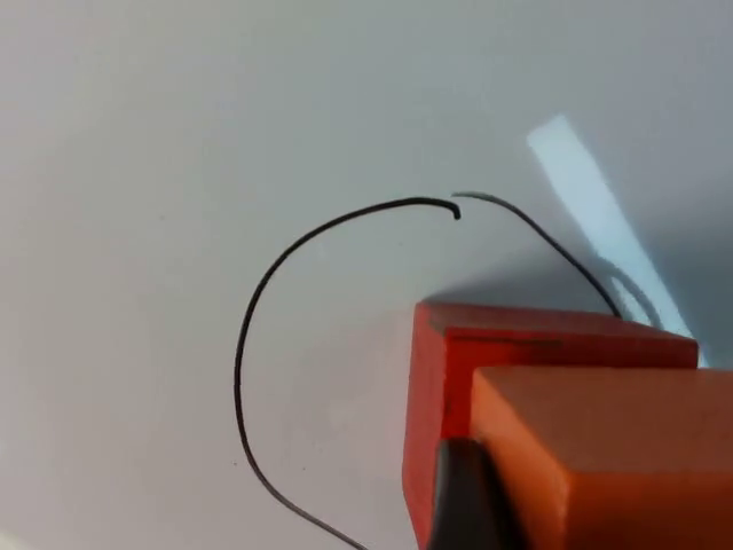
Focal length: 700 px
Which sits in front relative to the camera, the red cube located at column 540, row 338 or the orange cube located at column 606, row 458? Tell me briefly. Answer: The orange cube is closer to the camera.
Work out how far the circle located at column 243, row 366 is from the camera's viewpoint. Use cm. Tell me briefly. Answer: Close to 19.1 centimeters.
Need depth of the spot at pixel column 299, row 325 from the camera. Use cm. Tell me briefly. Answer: It's 19.2 centimeters away.
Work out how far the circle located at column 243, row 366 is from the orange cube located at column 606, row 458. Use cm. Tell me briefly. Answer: Somewhere around 12.3 centimeters.
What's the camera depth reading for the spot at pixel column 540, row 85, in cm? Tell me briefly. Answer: The spot at pixel column 540, row 85 sits about 19.2 centimeters away.
